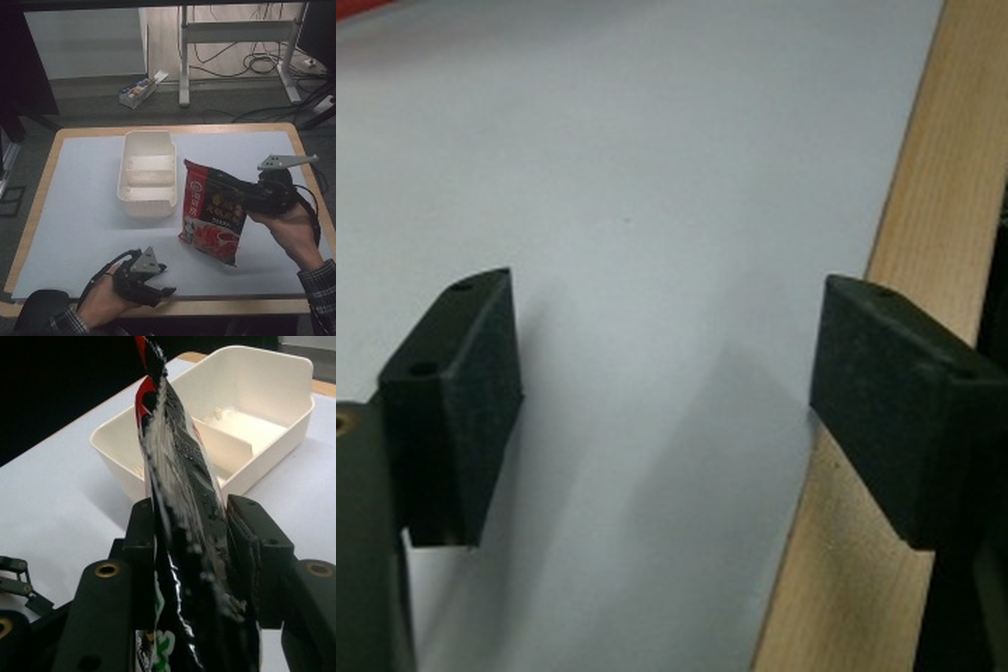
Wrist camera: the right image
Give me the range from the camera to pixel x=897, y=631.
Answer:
Around 10.4 centimetres.
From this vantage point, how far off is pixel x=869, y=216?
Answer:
Around 14.2 centimetres.
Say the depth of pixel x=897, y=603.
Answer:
Around 10.6 centimetres.
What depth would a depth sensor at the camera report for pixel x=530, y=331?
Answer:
Around 10.4 centimetres.
